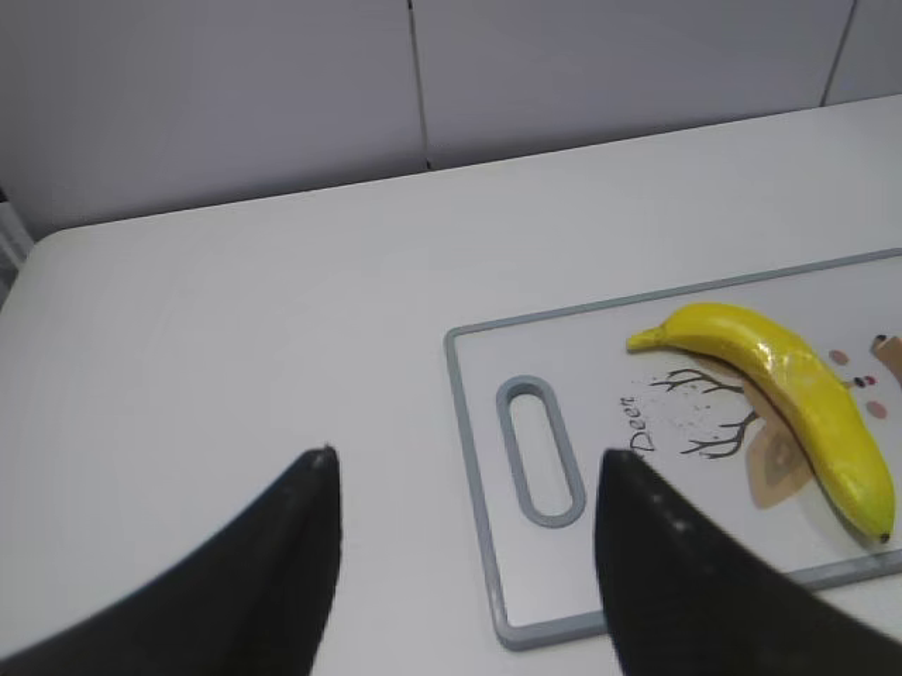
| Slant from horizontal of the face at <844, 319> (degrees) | 1 |
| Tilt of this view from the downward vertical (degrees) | 44 |
